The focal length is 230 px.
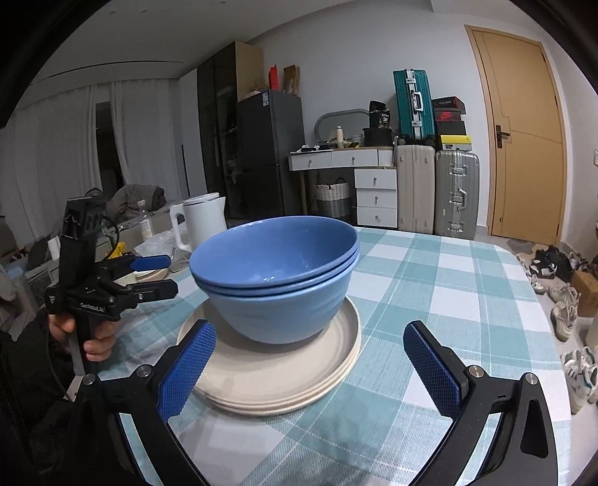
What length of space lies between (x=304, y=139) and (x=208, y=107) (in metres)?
1.63

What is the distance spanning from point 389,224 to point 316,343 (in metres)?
1.91

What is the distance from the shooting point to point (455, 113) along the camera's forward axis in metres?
1.40

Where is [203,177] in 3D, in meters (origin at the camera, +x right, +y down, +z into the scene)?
(-1.666, -1.234, 3.142)

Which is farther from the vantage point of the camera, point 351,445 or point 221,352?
point 221,352

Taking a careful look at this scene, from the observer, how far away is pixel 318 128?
7.899 ft

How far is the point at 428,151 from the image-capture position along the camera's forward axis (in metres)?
1.53

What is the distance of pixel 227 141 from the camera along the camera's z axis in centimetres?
272.4

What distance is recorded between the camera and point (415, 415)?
6.41 inches

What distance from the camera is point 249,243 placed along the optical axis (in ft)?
1.05

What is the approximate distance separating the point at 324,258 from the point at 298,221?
6.9 cm

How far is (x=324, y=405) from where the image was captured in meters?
0.19

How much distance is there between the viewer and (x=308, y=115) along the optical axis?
8.116ft

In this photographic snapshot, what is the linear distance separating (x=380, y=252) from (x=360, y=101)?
237.0 cm

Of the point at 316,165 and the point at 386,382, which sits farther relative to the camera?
the point at 316,165

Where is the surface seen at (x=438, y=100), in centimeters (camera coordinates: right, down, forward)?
(117.4, -142.3, 146.9)

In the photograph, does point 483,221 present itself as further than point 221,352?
Yes
